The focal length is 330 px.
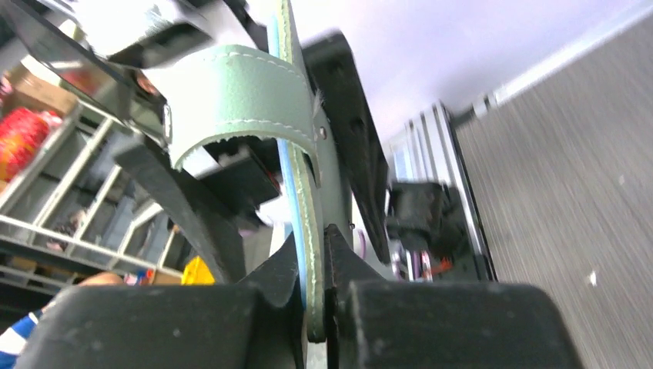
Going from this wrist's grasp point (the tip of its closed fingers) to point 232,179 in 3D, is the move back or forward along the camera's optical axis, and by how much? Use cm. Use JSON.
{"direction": "forward", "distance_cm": 7.4}

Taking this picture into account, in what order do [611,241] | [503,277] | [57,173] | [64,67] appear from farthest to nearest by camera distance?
[57,173] → [64,67] → [503,277] → [611,241]

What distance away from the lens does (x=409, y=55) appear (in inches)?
23.97

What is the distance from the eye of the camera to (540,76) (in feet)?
1.778

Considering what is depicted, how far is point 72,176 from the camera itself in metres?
3.363

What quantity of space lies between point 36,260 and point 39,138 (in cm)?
118.1

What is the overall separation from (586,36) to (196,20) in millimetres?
633

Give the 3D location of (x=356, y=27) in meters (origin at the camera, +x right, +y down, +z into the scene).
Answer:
(0.060, -0.279, 0.572)

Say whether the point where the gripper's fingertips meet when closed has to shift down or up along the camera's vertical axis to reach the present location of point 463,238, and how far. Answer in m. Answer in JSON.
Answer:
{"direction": "down", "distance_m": 0.057}

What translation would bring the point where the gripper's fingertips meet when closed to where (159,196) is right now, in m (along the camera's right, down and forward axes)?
(-0.089, -0.014, 0.037)

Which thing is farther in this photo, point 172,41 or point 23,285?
point 23,285

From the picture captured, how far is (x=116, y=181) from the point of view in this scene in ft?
11.936

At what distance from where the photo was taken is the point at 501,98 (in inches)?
23.35

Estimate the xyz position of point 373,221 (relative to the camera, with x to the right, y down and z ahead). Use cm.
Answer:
(2.8, 1.8, 18.4)

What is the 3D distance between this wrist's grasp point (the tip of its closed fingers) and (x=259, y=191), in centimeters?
9.9

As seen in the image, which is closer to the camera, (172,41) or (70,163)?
(172,41)

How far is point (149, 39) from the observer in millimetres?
142

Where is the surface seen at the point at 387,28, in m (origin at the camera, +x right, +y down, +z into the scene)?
(0.112, -0.277, 0.571)

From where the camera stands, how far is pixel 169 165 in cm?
18.5

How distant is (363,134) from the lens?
0.591 feet

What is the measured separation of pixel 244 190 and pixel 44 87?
14.262 ft

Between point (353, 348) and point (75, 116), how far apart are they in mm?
4506

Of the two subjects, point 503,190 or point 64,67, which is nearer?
point 503,190

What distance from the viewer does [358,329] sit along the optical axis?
32mm

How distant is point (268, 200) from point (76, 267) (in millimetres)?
4008

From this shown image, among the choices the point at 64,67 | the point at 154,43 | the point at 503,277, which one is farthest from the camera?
the point at 64,67

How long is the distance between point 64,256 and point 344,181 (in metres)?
3.928
